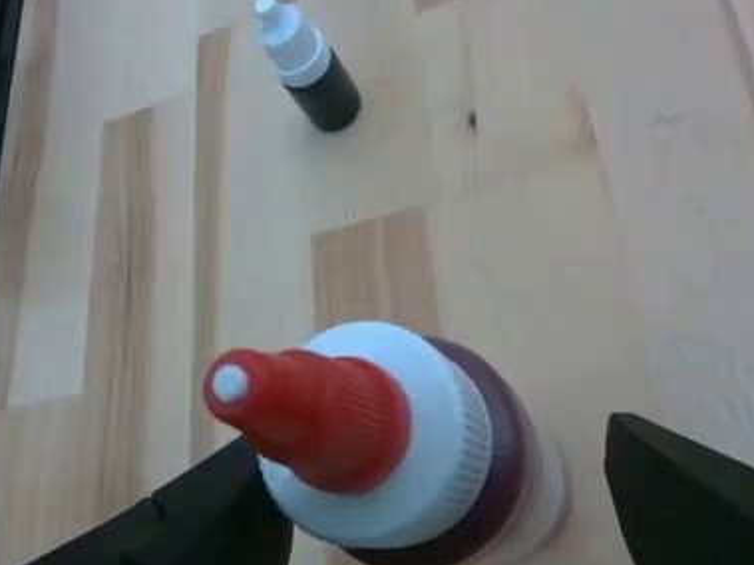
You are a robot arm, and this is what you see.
The distance separating the red-capped bottle located at [388, 458] from the fingertips is 3.2cm.
